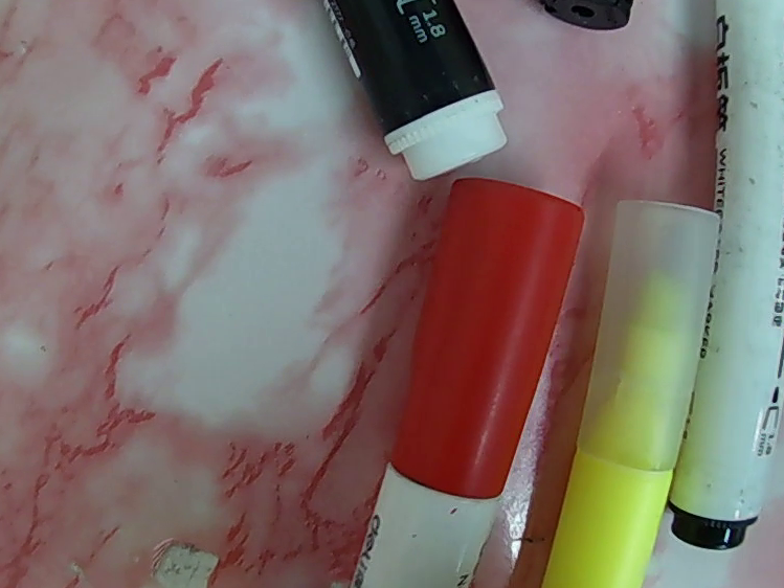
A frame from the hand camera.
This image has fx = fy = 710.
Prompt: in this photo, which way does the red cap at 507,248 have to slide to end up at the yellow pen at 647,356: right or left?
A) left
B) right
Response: B)

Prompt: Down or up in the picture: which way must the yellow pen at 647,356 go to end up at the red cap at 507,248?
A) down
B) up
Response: B)

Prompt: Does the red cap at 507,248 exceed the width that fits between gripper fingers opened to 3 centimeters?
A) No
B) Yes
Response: A)

